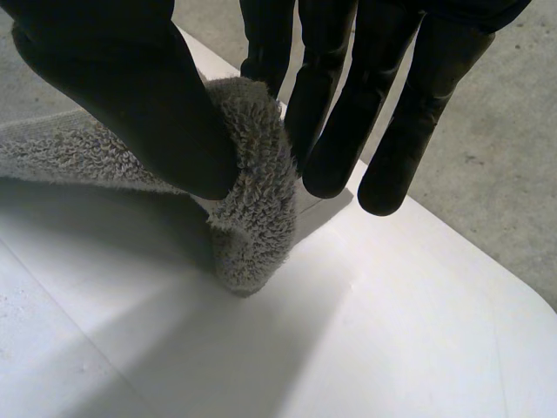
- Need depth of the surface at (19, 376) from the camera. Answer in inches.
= 5.1
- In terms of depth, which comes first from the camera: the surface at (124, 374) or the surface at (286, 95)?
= surface at (124, 374)
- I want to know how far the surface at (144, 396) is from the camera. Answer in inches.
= 5.8
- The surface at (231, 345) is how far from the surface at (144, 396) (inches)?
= 2.1
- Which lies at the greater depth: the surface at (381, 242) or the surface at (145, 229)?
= surface at (381, 242)
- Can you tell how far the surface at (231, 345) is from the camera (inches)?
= 7.5
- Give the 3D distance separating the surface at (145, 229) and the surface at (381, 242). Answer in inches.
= 10.4
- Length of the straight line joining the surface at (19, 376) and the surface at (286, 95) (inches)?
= 23.9
